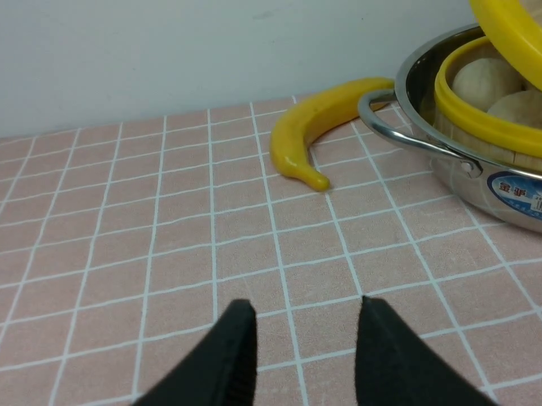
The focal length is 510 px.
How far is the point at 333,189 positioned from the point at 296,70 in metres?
0.186

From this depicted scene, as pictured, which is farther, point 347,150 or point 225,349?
point 347,150

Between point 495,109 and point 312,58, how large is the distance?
0.238m

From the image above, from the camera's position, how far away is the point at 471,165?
0.975 feet

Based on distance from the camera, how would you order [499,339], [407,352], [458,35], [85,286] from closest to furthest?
[407,352], [499,339], [85,286], [458,35]

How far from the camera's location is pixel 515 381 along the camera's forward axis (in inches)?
9.84

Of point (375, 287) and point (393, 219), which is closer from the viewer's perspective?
point (375, 287)

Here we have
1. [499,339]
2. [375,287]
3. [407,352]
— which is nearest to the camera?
[407,352]

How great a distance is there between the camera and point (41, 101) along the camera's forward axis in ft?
1.771

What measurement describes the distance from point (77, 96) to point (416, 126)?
36.9cm

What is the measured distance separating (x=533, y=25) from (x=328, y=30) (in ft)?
0.878

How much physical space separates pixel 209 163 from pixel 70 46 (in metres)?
0.186

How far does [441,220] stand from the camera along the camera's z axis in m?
0.353

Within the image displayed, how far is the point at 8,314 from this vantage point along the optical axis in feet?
1.133

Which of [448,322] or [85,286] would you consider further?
[85,286]

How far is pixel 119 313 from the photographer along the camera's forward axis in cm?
33.0

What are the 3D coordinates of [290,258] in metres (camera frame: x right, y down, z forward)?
(0.013, 0.038, 0.345)

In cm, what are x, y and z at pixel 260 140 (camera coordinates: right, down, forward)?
(-1.0, -5.8, 47.8)

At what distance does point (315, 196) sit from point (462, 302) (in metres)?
0.143

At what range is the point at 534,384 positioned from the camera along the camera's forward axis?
0.810 ft

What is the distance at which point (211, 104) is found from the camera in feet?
1.811

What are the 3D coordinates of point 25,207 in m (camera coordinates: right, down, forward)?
(-0.207, 0.004, 0.445)

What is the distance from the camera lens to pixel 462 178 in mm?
319
